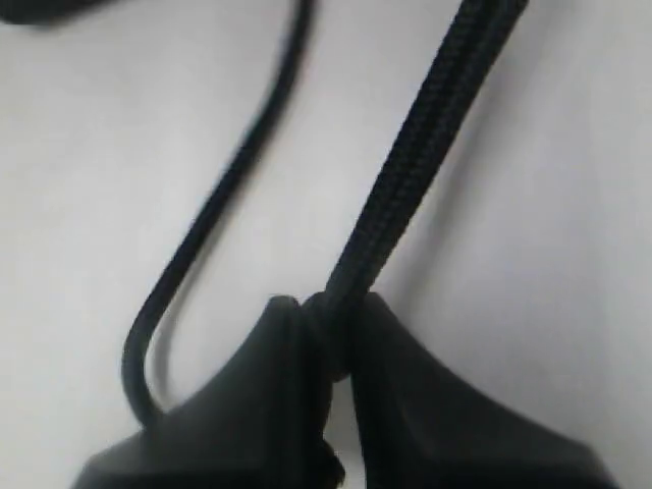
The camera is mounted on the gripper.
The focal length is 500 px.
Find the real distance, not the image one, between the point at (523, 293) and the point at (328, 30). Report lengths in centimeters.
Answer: Around 10.9 cm
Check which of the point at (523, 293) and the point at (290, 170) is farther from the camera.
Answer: The point at (290, 170)
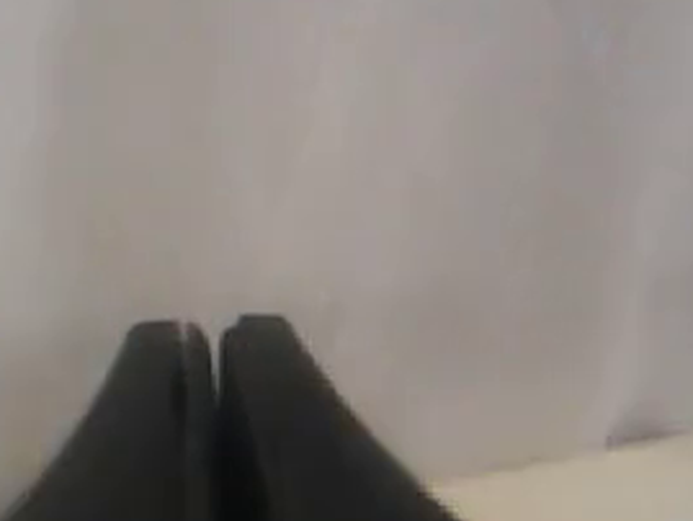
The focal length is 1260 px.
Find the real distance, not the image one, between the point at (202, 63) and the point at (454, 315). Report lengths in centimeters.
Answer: Around 23.8 cm
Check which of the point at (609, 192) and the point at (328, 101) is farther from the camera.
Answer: The point at (609, 192)
